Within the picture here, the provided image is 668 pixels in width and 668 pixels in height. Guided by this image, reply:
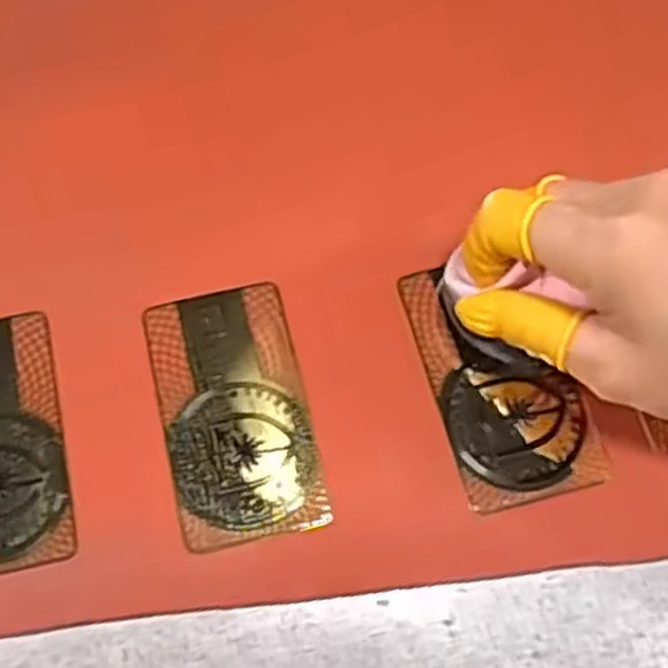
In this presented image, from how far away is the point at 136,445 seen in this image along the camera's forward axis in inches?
11.47

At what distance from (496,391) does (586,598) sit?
7.1cm

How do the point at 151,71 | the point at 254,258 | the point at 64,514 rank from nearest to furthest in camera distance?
the point at 64,514 → the point at 254,258 → the point at 151,71

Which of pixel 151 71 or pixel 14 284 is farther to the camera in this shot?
pixel 151 71

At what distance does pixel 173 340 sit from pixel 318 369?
2.01 inches

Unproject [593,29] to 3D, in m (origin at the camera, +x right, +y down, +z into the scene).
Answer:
(0.112, -0.132, 0.387)

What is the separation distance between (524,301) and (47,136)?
213 mm

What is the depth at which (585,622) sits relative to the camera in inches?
11.42

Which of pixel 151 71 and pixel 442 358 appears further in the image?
pixel 151 71

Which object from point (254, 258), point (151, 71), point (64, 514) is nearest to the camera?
point (64, 514)

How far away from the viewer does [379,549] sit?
0.292m

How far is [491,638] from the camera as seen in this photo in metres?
0.287

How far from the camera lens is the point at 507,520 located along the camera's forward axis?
0.293m

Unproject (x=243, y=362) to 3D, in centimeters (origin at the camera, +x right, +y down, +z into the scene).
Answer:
(-3.1, 1.0, 30.4)

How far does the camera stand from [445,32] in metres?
0.400

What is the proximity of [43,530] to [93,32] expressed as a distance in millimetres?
225

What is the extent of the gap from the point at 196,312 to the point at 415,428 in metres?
0.086

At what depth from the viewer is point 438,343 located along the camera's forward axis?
1.016 feet

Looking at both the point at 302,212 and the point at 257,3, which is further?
the point at 257,3

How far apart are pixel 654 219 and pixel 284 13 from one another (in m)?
0.231

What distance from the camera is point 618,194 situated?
255mm

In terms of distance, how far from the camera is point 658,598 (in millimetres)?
294

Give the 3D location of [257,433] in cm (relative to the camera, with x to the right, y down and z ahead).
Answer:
(-2.6, 3.3, 29.6)
